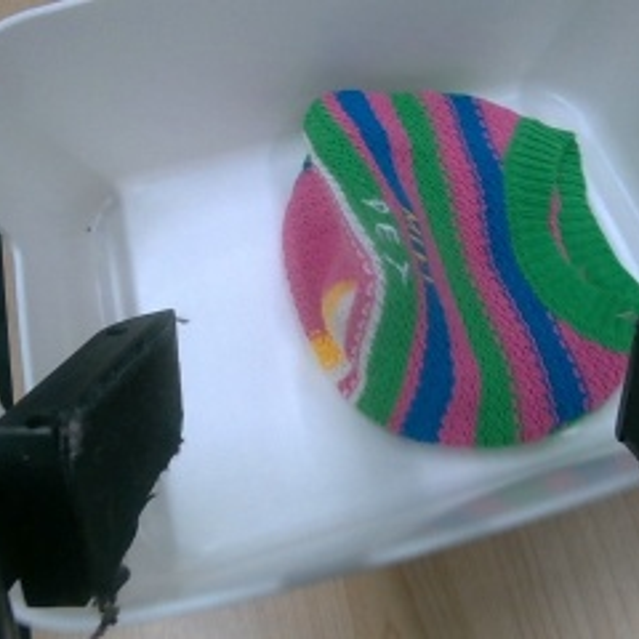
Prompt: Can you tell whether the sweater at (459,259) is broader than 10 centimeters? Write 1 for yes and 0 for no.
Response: 1

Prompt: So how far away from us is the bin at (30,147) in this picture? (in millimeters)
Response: 230 millimeters

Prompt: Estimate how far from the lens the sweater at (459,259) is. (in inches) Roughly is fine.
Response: 10 inches

